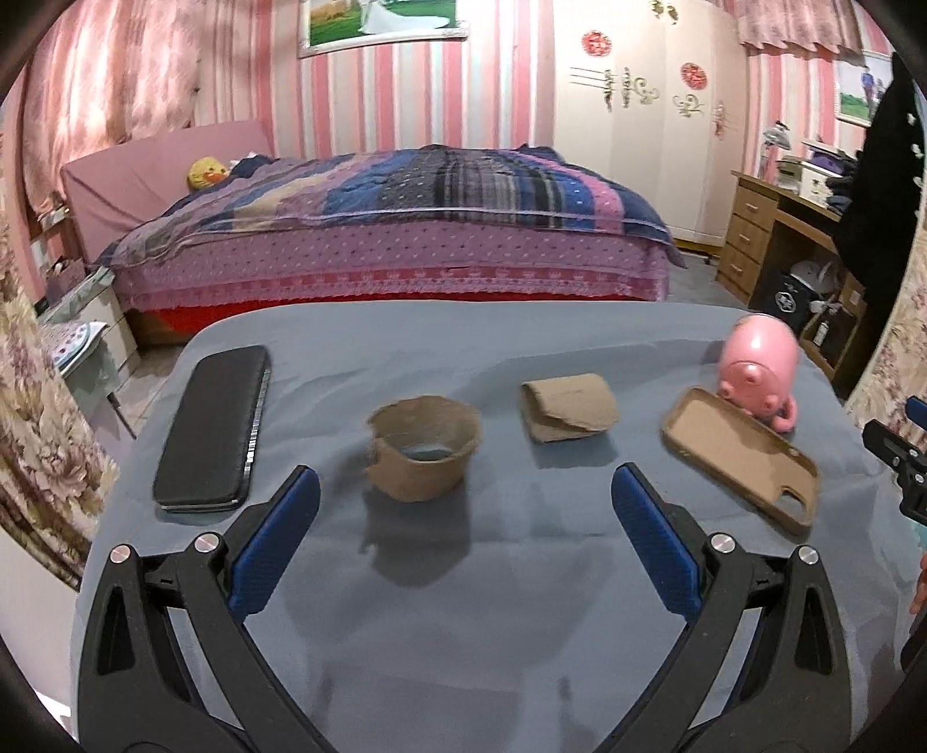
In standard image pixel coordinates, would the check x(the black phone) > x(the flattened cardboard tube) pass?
no
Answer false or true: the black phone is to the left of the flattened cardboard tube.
true
